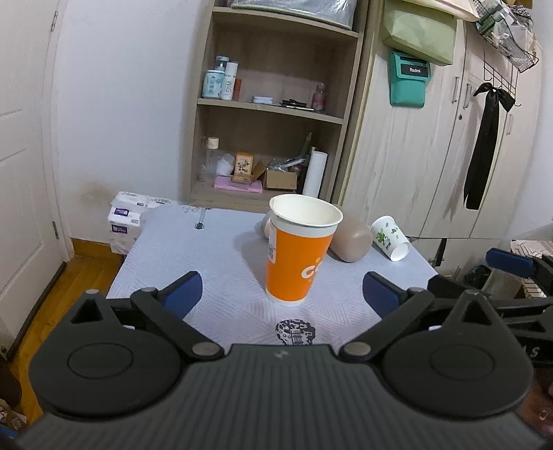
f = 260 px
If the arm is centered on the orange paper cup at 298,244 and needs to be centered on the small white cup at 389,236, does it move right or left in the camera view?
Right
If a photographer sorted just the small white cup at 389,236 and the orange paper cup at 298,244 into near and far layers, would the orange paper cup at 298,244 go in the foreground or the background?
The foreground
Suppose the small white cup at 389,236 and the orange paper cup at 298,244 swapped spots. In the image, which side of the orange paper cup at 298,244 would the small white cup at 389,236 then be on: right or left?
Left
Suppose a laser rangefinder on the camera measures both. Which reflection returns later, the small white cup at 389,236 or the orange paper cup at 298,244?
The small white cup
